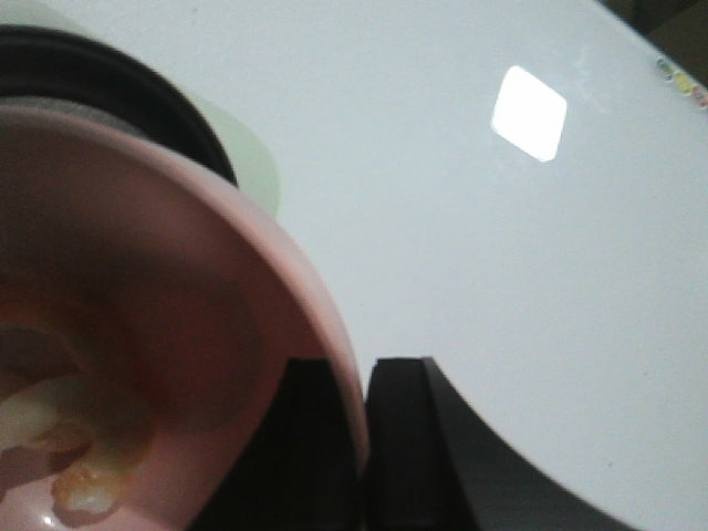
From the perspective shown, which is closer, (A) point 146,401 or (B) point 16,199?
(B) point 16,199

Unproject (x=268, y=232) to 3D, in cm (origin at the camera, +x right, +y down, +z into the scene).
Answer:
(-2.1, -0.5, 13.9)

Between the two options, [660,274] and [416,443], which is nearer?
[416,443]

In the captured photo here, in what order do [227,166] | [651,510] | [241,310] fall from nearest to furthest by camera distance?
[241,310], [227,166], [651,510]

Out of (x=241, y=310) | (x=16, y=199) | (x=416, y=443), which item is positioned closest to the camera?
(x=416, y=443)

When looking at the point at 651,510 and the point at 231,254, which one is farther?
the point at 651,510

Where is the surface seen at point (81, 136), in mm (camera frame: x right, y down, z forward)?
(-51, -22, 104)

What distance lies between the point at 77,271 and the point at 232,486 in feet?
0.322

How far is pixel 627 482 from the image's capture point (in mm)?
441

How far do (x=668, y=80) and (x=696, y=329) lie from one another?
279 millimetres

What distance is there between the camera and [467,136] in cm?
45.3

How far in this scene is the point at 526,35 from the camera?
51.7 cm

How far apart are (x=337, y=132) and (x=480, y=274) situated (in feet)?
0.508

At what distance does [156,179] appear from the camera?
0.121 meters

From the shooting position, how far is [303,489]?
0.074 meters

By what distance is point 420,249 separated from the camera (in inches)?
15.89

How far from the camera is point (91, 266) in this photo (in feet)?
0.485

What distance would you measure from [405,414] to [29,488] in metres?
0.123

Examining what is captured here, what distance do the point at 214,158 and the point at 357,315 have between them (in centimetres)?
15.4

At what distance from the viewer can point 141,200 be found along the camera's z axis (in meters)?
0.128

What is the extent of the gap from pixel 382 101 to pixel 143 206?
318 mm

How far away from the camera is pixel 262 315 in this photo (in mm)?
146

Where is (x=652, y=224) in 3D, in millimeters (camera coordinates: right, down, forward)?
(295, -28, 538)
